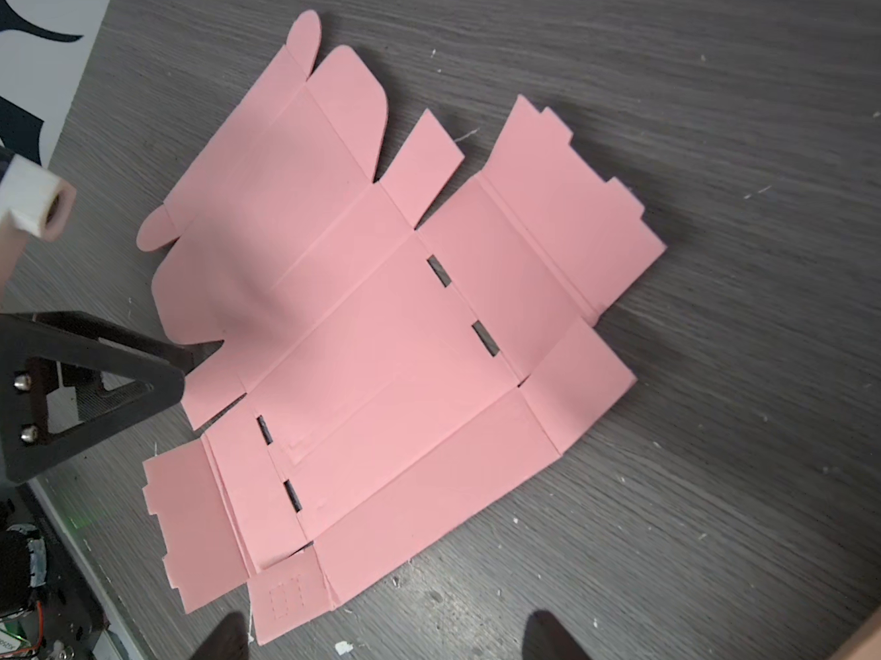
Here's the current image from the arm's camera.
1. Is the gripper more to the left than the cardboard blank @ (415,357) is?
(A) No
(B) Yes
(B)
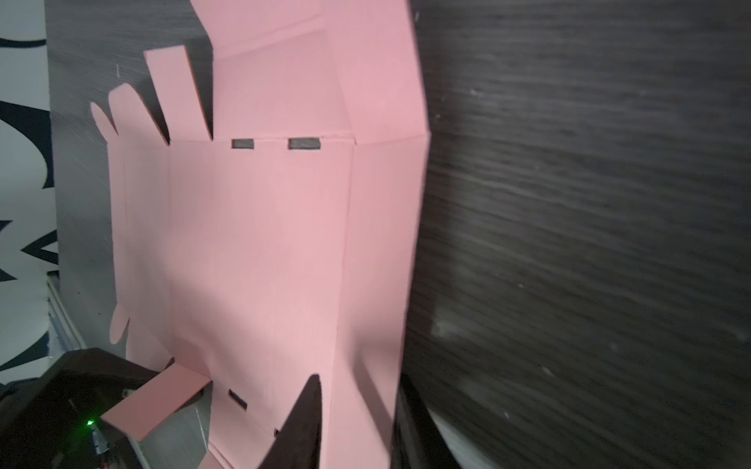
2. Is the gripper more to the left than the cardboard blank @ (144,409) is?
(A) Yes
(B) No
(B)
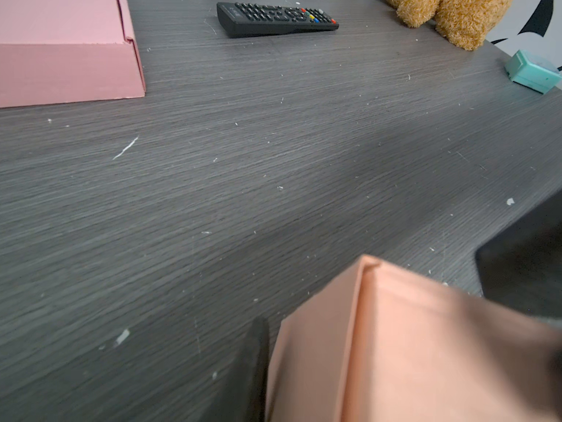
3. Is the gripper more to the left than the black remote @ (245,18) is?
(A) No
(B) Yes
(A)
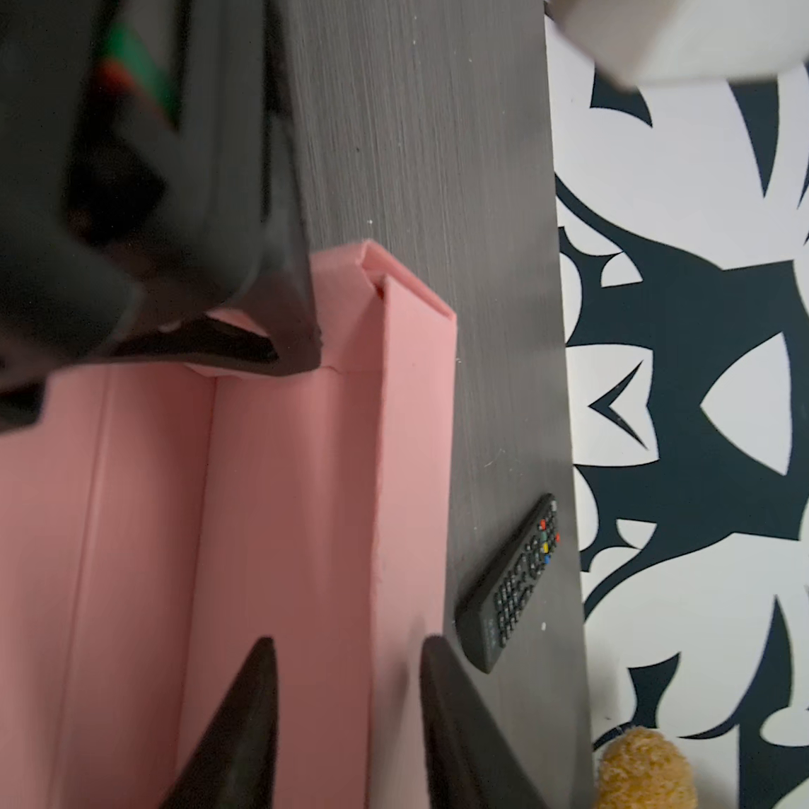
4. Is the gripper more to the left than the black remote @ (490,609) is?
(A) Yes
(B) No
(A)
